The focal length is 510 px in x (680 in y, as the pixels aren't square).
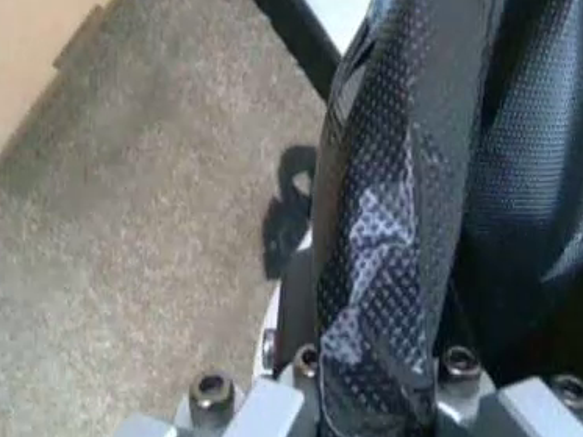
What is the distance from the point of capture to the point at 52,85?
0.36 meters

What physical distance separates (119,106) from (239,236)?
0.14 meters

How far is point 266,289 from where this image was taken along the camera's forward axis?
1.662 ft

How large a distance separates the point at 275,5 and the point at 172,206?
18.3 cm

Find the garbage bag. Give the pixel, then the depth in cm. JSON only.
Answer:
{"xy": [396, 252], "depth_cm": 9.1}

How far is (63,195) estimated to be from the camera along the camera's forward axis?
404mm

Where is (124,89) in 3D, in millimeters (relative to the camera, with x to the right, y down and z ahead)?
(-141, -82, 438)

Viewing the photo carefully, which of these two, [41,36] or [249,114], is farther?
[249,114]

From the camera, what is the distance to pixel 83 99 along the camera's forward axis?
419mm

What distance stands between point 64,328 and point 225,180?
6.78 inches

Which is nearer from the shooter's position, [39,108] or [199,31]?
[39,108]

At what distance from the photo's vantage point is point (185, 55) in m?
0.47

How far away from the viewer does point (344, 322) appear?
0.09m

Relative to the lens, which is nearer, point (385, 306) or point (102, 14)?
point (385, 306)

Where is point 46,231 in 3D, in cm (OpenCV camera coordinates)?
(-18.8, 0.8, 39.6)

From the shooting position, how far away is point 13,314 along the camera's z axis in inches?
14.88

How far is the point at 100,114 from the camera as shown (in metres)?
0.43

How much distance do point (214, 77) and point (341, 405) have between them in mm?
427
